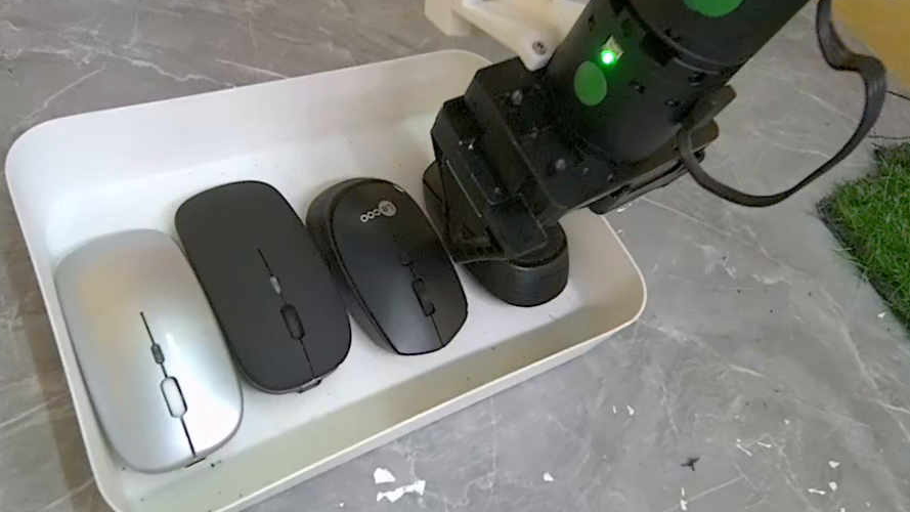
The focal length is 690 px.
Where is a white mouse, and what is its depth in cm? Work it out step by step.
Location: (150, 347)
Endpoints: (111, 235), (190, 463)
Span in pixels = sqrt((190 - 111)^2 + (463 - 235)^2) = 241 px
True span ≈ 10.6 cm
Distance from the camera = focal length * true span / span in pixels = 690 * 10.6 / 241 = 30.3 cm
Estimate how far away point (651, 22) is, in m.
0.232
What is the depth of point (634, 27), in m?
0.241
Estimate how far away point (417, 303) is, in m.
0.340
